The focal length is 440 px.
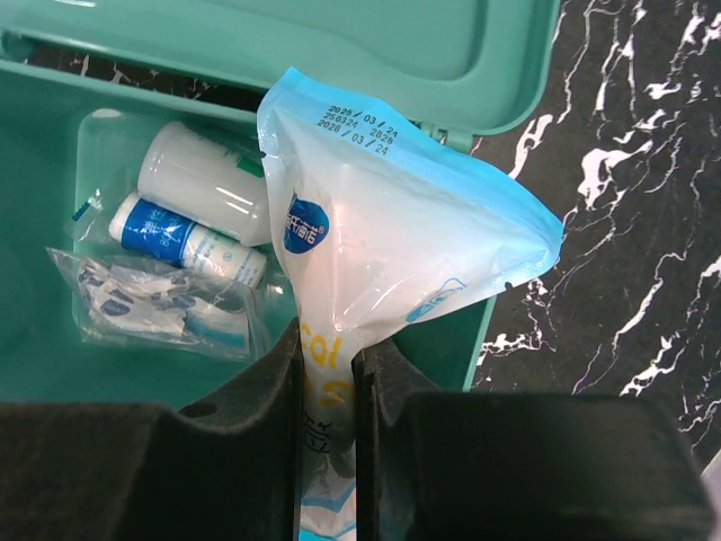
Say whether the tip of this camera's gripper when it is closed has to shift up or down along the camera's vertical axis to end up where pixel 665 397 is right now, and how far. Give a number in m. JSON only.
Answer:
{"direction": "down", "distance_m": 0.081}

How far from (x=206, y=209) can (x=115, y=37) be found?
3.54 inches

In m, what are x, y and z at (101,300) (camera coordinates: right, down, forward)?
(-0.142, 0.014, 0.241)

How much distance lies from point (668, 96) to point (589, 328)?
163 millimetres

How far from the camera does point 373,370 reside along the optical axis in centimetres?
9.4

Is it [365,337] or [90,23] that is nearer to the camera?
[365,337]

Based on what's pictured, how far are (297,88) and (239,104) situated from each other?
145mm

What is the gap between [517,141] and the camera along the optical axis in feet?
0.920

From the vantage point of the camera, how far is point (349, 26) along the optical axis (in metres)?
0.171

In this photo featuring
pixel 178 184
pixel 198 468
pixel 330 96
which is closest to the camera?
pixel 198 468

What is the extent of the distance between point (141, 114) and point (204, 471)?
0.862ft

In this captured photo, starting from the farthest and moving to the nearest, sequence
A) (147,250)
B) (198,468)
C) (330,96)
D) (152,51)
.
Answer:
(147,250) > (152,51) > (330,96) > (198,468)

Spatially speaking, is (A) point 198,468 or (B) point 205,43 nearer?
(A) point 198,468

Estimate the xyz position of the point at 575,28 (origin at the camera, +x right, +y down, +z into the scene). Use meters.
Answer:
(0.129, -0.149, 0.265)

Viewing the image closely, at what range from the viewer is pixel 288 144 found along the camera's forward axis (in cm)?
12.1

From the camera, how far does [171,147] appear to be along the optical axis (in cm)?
21.7

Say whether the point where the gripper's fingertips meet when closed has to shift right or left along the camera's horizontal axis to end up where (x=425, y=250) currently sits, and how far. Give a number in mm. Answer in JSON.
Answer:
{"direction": "right", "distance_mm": 25}

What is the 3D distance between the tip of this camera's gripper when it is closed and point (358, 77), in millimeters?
87

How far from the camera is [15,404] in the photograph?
33mm

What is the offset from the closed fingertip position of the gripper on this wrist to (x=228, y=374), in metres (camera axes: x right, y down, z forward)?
(-0.070, 0.042, 0.111)

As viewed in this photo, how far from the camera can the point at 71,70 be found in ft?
0.789

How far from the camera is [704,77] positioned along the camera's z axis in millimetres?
283

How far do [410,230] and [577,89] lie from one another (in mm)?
226

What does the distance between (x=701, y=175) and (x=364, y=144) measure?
298 mm

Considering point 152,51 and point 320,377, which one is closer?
point 320,377

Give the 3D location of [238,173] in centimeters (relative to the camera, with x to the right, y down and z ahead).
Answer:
(-6.3, -5.2, 22.8)

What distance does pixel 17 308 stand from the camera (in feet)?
0.724
